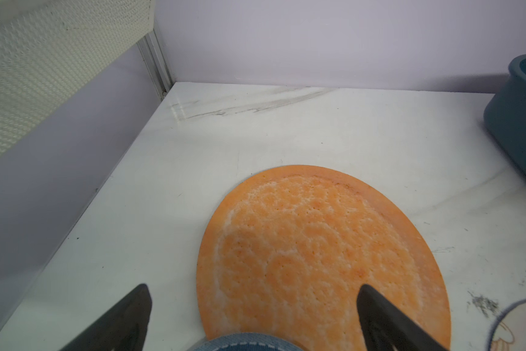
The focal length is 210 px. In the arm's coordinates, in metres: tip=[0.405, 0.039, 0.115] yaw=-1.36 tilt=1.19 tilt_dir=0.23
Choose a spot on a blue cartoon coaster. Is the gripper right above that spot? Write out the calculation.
Blue cartoon coaster: pixel (248, 348)
Spot straight below the gripper: (264, 326)
Error right in the image ≈ -0.012 m
Error up in the image ≈ -0.012 m
Image right, in the arm's axes = (cos(yaw), sin(yaw)) = (cos(-1.36), sin(-1.36)) = (0.209, -0.978)
Image up, in the arm's axes = (-sin(yaw), cos(yaw)) = (0.978, 0.209)
Move = error right × image right + error up × image up = -0.012 × (0.209, -0.978) + (-0.012) × (0.978, 0.209) = (-0.014, 0.009) m
Target = tip + move = (0.405, 0.039) + (-0.014, 0.009) = (0.391, 0.048) m
Distance to move = √((-0.014)² + 0.009²) = 0.017 m
Lined up (within 0.02 m)? 0.017 < 0.02, so yes
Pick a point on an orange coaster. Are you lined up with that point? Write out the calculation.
Orange coaster: pixel (307, 235)
Spot straight below the gripper: (264, 326)
Error right in the image ≈ 0.044 m
Error up in the image ≈ 0.070 m
Image right, in the arm's axes = (cos(yaw), sin(yaw)) = (cos(-1.36), sin(-1.36)) = (0.209, -0.978)
Image up, in the arm's axes = (-sin(yaw), cos(yaw)) = (0.978, 0.209)
Move = error right × image right + error up × image up = 0.044 × (0.209, -0.978) + 0.070 × (0.978, 0.209) = (0.078, -0.028) m
Target = tip + move = (0.405, 0.039) + (0.078, -0.028) = (0.483, 0.011) m
Distance to move = √(0.078² + (-0.028)²) = 0.083 m
Lined up (within 0.02 m)? 0.083 ≥ 0.02, so no
